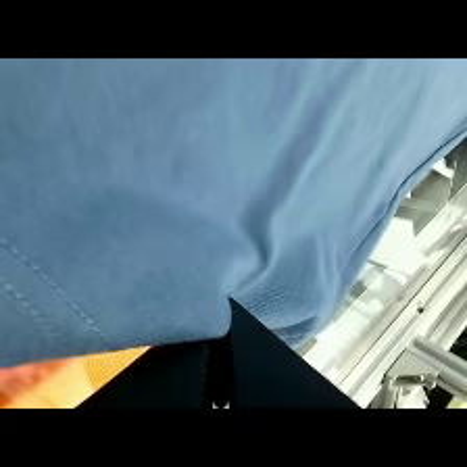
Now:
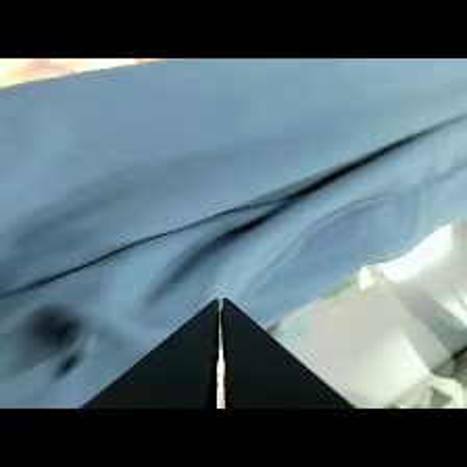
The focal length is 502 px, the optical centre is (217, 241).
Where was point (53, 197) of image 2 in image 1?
out of view
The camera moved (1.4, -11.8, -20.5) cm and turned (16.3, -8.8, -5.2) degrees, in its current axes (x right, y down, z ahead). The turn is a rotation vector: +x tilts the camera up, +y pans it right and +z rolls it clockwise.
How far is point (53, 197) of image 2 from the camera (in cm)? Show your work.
Match in image 1: out of view, so can't triangulate
Depth by eye ~ 23.5 cm
